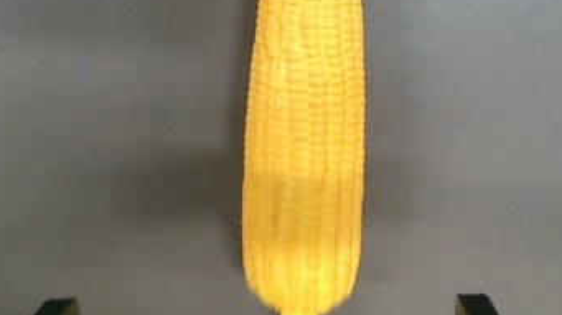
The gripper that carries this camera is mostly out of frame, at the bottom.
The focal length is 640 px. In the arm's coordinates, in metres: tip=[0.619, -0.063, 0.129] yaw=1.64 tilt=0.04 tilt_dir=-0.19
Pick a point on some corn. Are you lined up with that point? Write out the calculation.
Corn: pixel (304, 152)
Going straight down, the gripper lands at: (283, 198)
Offset right in the picture ≈ 0.008 m
Offset up in the picture ≈ 0.018 m
Picture right, in the arm's axes = (cos(yaw), sin(yaw)) = (cos(1.64), sin(1.64)) = (-0.069, 0.998)
Picture up, in the arm's axes = (-sin(yaw), cos(yaw)) = (-0.998, -0.069)
Move = offset right × picture right + offset up × picture up = 0.008 × (-0.069, 0.998) + 0.018 × (-0.998, -0.069) = (-0.019, 0.007) m
New position = tip + move = (0.619, -0.063) + (-0.019, 0.007) = (0.600, -0.056) m
Distance to move = √((-0.019)² + 0.007²) = 0.02025 m
Lined up (within 0.02 m)? 0.02025 ≥ 0.02, so no
